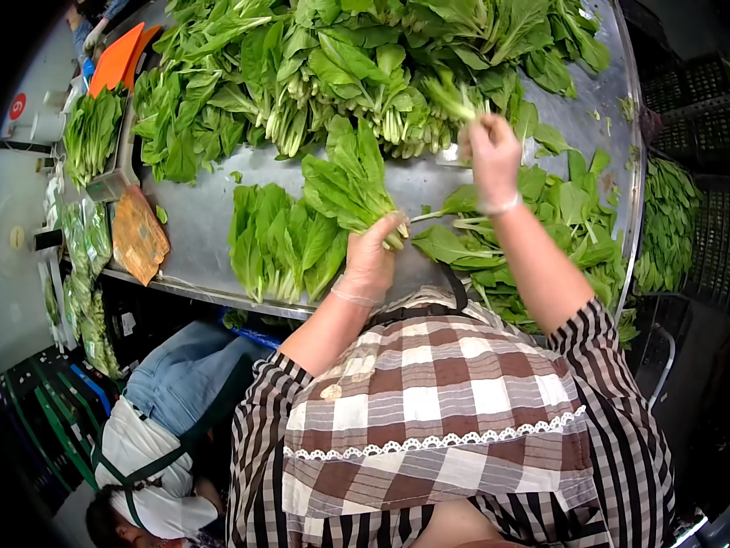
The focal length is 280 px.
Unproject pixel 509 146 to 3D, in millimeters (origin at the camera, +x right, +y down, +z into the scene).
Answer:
(175, -161, 288)

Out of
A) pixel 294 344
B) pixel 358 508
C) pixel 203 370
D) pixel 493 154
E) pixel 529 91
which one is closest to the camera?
pixel 358 508

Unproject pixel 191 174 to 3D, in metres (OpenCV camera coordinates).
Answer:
(-0.410, -0.227, 0.530)

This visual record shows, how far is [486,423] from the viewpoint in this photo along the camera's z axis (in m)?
0.178

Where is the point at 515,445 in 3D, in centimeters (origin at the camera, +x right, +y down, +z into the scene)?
(10.6, 12.7, 15.5)

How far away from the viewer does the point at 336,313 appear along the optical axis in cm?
35.3

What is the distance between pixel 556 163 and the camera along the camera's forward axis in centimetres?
42.9

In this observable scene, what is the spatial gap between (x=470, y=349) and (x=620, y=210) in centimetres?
53.5

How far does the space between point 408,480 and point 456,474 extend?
1.29 inches

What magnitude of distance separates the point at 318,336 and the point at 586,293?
34.6cm

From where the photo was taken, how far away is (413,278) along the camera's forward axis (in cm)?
53.9

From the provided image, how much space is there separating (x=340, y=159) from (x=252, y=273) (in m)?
0.304

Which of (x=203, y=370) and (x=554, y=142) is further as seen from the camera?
(x=203, y=370)

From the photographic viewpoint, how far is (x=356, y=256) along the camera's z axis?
373 mm

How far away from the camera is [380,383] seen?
231mm

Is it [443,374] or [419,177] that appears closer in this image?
[443,374]

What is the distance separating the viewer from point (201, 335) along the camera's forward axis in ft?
3.183

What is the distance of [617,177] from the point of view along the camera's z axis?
0.399 m

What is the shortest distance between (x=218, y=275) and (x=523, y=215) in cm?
61.1

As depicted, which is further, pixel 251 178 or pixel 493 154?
pixel 251 178

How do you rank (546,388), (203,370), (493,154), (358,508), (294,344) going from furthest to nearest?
(203,370), (294,344), (493,154), (546,388), (358,508)

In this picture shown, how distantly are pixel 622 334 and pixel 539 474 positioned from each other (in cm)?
98.0

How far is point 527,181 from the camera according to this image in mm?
430
